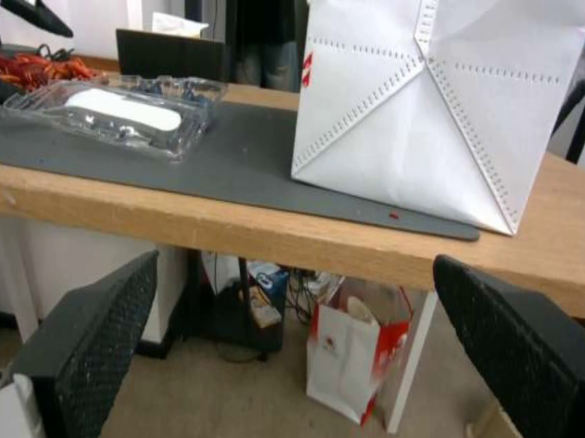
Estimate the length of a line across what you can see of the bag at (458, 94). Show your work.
True span ≈ 19.8 cm
Opposite edges: (304, 56), (555, 119)
Span in pixels = sqrt((555 - 304)^2 + (119 - 56)^2) = 259 px
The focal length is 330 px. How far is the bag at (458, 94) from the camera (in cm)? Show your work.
Distance from the camera = focal length * true span / span in pixels = 330 * 19.8 / 259 = 25.2 cm
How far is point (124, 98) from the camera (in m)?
0.378
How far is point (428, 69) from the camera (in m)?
0.264
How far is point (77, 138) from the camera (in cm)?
35.2
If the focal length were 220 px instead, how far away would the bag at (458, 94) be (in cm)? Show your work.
Distance from the camera = focal length * true span / span in pixels = 220 * 19.8 / 259 = 16.8 cm
